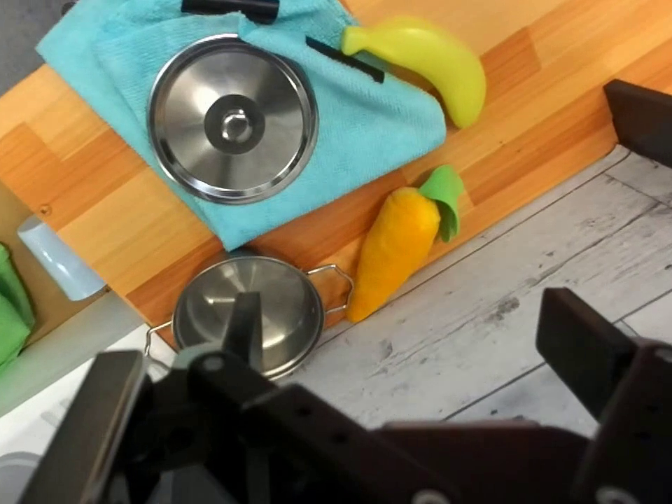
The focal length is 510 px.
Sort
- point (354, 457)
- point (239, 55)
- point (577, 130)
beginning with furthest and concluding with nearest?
point (577, 130) > point (239, 55) > point (354, 457)

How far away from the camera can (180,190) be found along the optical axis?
311 mm

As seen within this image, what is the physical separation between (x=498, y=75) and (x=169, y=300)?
0.875 feet

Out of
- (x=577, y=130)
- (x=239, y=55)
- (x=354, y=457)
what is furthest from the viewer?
(x=577, y=130)

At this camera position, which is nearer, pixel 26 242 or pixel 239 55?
pixel 239 55

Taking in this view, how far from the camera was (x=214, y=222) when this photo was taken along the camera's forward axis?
31.3 centimetres

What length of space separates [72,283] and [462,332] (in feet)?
1.024

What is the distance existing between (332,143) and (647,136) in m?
0.207

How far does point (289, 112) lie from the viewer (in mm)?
296

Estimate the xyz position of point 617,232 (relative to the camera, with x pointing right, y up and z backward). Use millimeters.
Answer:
(172, 12, -321)

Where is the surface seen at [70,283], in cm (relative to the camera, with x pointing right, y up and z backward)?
(-22.0, -2.6, -41.7)

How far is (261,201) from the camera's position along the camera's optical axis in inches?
12.46

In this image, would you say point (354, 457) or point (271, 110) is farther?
point (271, 110)

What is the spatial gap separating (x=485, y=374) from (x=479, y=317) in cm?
4.4

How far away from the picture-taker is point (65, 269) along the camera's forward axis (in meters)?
0.411

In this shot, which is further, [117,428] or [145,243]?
[145,243]

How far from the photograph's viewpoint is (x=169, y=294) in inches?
13.91

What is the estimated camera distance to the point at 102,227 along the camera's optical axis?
1.040 ft

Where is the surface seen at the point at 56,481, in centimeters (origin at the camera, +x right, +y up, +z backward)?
(-4.1, -3.4, -7.5)

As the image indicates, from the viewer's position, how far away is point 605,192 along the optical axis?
351 millimetres

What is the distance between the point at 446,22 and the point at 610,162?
0.519 ft

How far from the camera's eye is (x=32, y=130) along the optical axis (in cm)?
29.6

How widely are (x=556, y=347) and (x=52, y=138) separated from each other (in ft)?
0.953
